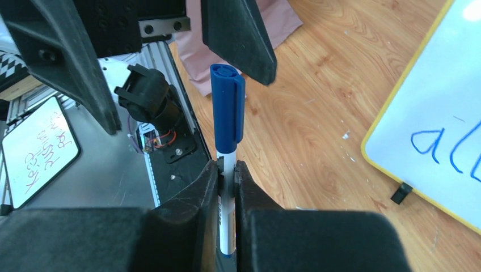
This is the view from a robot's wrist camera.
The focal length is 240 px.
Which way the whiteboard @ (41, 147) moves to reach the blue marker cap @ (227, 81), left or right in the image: right.
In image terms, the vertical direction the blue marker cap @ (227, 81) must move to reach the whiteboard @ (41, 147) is down.
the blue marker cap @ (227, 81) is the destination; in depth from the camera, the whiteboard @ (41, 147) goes closer
